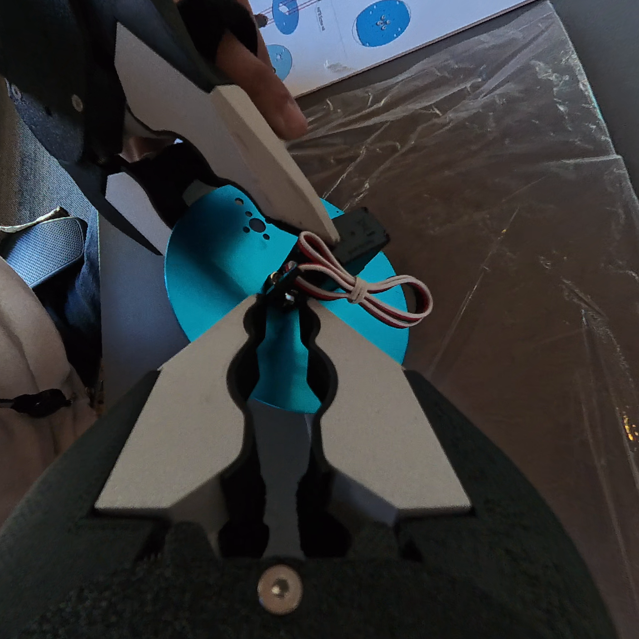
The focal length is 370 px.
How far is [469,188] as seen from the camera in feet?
0.683

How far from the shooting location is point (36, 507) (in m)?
0.057

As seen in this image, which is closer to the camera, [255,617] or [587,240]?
[255,617]

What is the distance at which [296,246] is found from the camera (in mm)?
140

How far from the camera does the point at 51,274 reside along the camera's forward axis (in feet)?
1.341

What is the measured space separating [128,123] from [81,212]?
1.420 metres

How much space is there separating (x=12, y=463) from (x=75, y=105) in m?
0.272

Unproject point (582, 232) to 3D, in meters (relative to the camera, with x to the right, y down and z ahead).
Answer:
(0.123, -0.040, 0.190)

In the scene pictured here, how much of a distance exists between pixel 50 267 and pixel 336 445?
47.7cm

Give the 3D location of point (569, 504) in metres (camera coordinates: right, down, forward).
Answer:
(0.104, 0.079, 0.161)

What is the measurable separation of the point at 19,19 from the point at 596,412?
0.921ft

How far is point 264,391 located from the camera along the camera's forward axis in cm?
13.7

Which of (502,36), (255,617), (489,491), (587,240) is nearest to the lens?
(255,617)

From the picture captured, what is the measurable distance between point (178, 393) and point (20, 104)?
0.170 m

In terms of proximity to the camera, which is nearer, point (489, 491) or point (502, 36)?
point (489, 491)

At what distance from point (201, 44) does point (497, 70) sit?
6.66 inches

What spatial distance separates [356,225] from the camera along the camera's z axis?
155 mm

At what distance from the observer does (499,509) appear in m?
0.065

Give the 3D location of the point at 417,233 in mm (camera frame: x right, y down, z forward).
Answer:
(51, -46, 208)

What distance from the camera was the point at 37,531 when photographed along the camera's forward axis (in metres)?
0.054

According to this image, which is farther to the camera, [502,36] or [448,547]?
[502,36]

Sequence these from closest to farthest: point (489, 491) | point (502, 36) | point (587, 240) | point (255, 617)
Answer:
point (255, 617) < point (489, 491) < point (587, 240) < point (502, 36)

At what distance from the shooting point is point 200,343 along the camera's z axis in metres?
0.102
